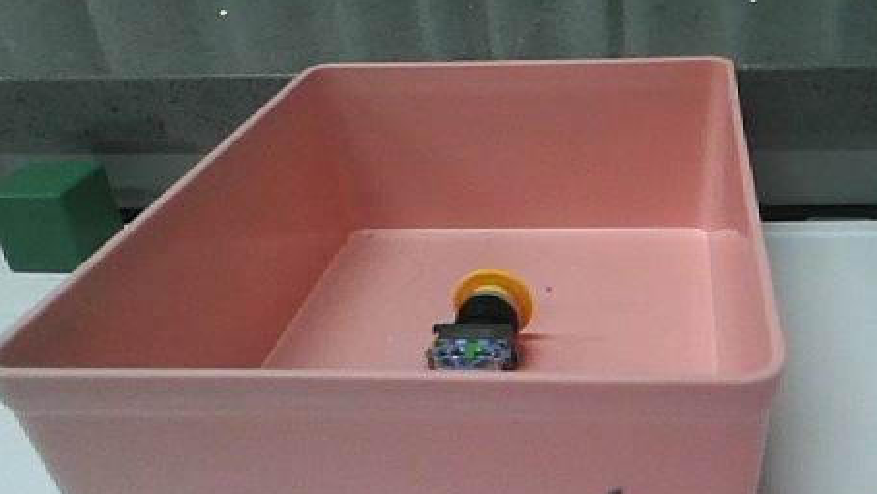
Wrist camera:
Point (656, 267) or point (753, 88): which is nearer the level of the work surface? point (656, 267)
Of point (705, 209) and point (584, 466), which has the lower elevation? point (705, 209)
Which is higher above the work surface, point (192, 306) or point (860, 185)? point (192, 306)
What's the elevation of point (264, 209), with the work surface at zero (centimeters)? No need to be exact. 6
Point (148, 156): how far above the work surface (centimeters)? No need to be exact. 4
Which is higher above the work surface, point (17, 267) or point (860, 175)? point (860, 175)
